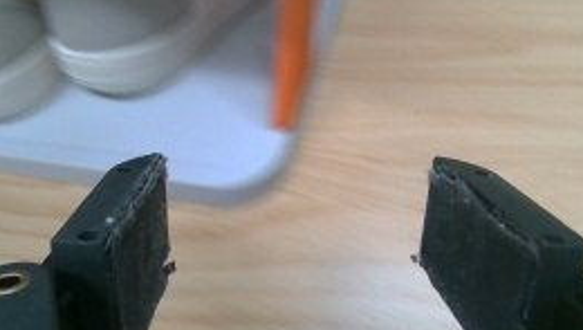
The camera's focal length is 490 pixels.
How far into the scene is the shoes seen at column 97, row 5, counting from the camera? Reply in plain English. The camera is 0.190 m from the shoes seen at column 97, row 5.
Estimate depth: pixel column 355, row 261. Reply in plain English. Approximately 0.160 m.
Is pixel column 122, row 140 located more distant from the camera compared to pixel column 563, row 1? no
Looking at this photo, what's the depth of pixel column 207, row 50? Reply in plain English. Somewhere near 0.230 m.
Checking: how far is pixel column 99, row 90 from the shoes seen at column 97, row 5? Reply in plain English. I'd say 0.040 m.
